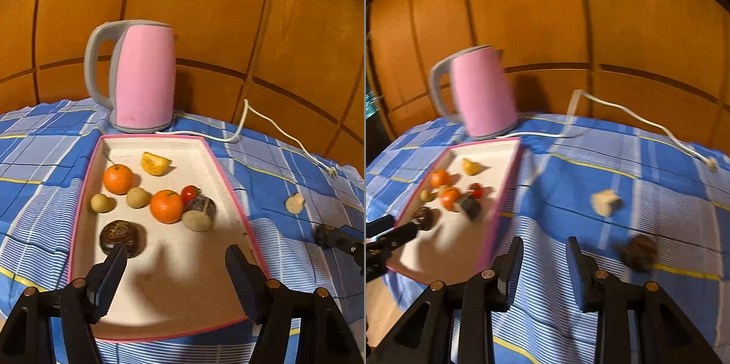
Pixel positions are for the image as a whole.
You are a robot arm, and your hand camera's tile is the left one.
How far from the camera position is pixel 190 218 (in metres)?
0.198

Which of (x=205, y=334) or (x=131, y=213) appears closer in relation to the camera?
(x=205, y=334)

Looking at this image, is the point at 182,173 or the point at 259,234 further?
the point at 182,173

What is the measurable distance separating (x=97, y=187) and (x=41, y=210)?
0.295 ft

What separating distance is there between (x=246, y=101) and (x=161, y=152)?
0.789ft

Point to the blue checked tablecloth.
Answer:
(14, 176)

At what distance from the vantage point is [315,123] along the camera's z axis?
470 mm

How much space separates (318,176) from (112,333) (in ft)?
1.854

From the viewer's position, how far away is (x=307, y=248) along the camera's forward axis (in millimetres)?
224

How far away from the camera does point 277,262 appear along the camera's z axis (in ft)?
0.598

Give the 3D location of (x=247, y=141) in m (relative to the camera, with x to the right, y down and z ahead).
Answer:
(0.173, -0.107, 0.447)

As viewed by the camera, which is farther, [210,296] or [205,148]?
[205,148]

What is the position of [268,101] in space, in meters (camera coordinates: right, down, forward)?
(0.261, -0.249, 0.468)

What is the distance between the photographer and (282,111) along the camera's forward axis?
478 millimetres

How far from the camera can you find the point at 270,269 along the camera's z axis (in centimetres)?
17.8

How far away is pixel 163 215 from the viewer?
0.196m

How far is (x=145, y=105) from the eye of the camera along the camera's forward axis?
0.334m

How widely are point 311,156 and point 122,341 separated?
62.4 cm
